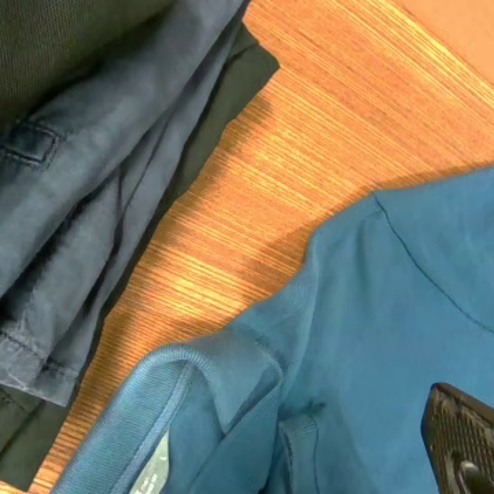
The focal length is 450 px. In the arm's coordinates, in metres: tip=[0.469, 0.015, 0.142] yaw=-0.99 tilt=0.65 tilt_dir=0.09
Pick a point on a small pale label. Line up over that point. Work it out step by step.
Small pale label: pixel (154, 472)
Spot straight below the gripper: (112, 339)
Error right in the picture ≈ 0.023 m
Error up in the picture ≈ -0.069 m
Picture right, in the arm's axes = (cos(yaw), sin(yaw)) = (cos(-0.99), sin(-0.99)) = (0.549, -0.836)
Picture up, in the arm's axes = (-sin(yaw), cos(yaw)) = (0.836, 0.549)
Move = error right × picture right + error up × picture up = 0.023 × (0.549, -0.836) + (-0.069) × (0.836, 0.549) = (-0.045, -0.057) m
New position = tip + move = (0.469, 0.015) + (-0.045, -0.057) = (0.424, -0.042) m
Distance to move = √((-0.045)² + (-0.057)²) = 0.073 m
Lined up to begin with (within 0.02 m)? 0.073 ≥ 0.02, so no
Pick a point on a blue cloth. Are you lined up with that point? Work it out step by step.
Blue cloth: pixel (448, 290)
Spot straight below the gripper: (112, 339)
Error right in the picture ≈ 0.231 m
Error up in the picture ≈ 0.029 m
Picture right, in the arm's axes = (cos(yaw), sin(yaw)) = (cos(-0.99), sin(-0.99)) = (0.549, -0.836)
Picture up, in the arm's axes = (-sin(yaw), cos(yaw)) = (0.836, 0.549)
Move = error right × picture right + error up × picture up = 0.231 × (0.549, -0.836) + 0.029 × (0.836, 0.549) = (0.151, -0.177) m
New position = tip + move = (0.469, 0.015) + (0.151, -0.177) = (0.620, -0.162) m
Distance to move = √(0.151² + (-0.177)²) = 0.233 m
Lined up (within 0.02 m)? 0.233 ≥ 0.02, so no
